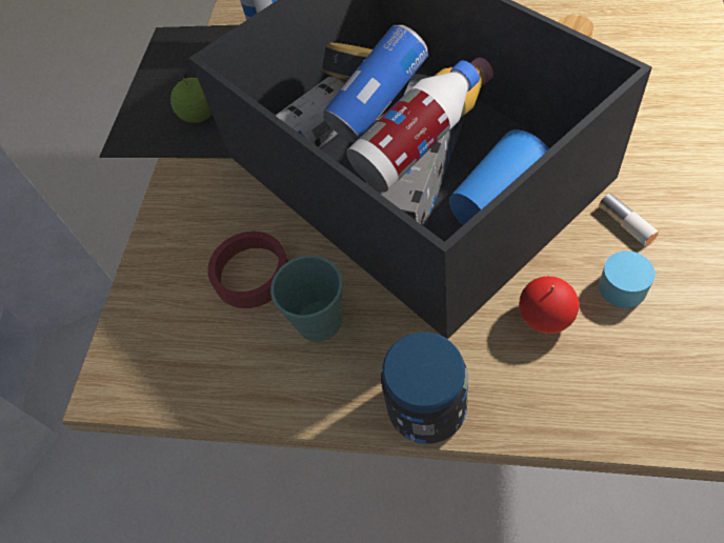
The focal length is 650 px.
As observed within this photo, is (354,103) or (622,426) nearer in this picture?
(622,426)

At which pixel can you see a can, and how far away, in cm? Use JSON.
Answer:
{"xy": [376, 82], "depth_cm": 71.2}

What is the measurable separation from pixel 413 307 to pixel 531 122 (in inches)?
11.89

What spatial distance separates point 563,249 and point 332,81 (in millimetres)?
360

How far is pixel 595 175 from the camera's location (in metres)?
0.726

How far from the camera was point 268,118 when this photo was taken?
67.6cm

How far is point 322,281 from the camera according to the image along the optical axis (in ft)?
2.353

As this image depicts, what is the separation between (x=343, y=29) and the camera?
88.4 centimetres

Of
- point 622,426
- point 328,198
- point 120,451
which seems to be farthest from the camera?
point 120,451

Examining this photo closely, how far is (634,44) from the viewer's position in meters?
0.913

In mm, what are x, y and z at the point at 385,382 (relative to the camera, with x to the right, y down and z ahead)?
(21, 99, 589)

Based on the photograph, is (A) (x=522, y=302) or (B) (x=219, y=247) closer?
(A) (x=522, y=302)

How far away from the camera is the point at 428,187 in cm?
74.8

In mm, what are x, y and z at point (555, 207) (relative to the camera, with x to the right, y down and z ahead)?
(205, -68, 696)

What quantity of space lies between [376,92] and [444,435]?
368 millimetres

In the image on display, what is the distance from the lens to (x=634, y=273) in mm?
685

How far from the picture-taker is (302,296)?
73.1cm

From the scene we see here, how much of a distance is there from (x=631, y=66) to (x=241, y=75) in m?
0.449

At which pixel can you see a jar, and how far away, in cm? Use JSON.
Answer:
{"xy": [425, 387], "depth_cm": 58.1}

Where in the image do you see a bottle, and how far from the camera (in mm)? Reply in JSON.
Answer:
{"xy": [411, 126], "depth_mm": 645}
